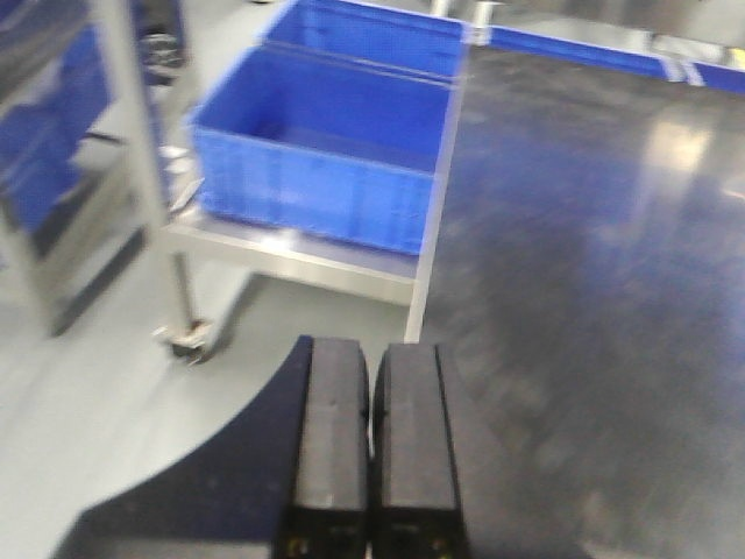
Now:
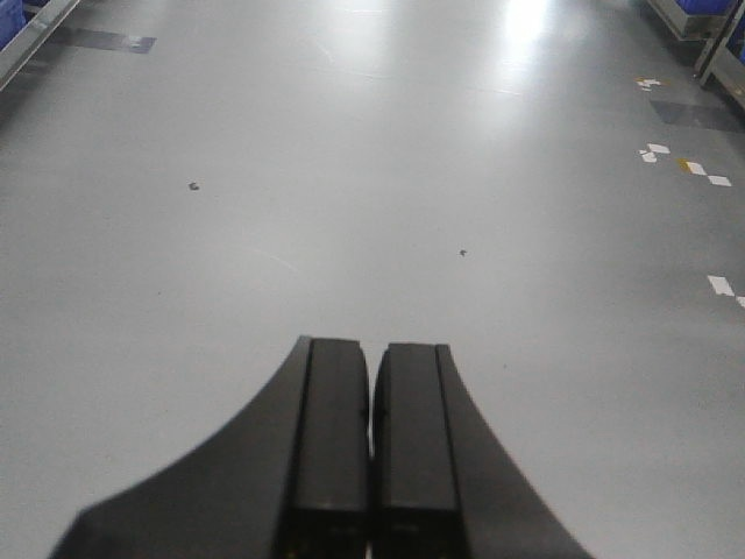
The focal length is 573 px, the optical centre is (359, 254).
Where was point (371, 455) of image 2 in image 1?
on the gripper
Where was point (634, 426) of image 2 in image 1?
hidden
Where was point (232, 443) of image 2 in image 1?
on the gripper
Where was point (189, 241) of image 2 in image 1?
out of view
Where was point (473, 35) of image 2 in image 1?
[211, 40]
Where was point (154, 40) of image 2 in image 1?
out of view
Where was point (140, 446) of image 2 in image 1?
out of view
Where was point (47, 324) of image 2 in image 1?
out of view
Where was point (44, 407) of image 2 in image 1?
out of view
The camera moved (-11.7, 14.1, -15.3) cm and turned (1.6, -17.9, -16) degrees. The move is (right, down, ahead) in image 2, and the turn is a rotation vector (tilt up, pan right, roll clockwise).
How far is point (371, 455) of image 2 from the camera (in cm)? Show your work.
Match in image 1: it moves with the camera, so can't triangulate
Depth by eye ≈ 9.1 cm
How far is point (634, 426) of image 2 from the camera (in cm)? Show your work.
Match in image 1: hidden, so can't triangulate
Depth by eye ≈ 122.7 cm
